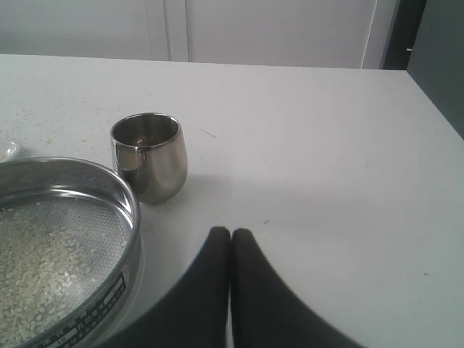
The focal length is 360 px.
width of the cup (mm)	74
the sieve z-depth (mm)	384
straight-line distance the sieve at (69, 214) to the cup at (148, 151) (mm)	122
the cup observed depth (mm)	341
